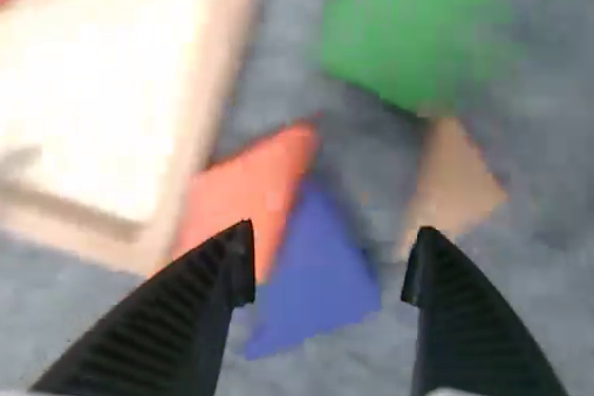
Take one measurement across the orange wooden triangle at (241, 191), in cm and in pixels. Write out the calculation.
Real size ≈ 2.7 cm
Opposite edges: (198, 175), (290, 210)
Apparent size = √((290 − 198)² + (210 − 175)²) = 98 px
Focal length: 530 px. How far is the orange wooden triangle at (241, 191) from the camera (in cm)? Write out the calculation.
Depth = focal length × real size ÷ apparent size = 530 × 2.7 ÷ 98 = 14.6 cm
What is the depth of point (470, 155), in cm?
14.5
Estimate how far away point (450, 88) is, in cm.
13.7
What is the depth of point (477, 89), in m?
0.147
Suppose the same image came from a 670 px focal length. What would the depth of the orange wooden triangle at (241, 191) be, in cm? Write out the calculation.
Depth = focal length × real size ÷ apparent size = 670 × 2.7 ÷ 98 = 18.5 cm
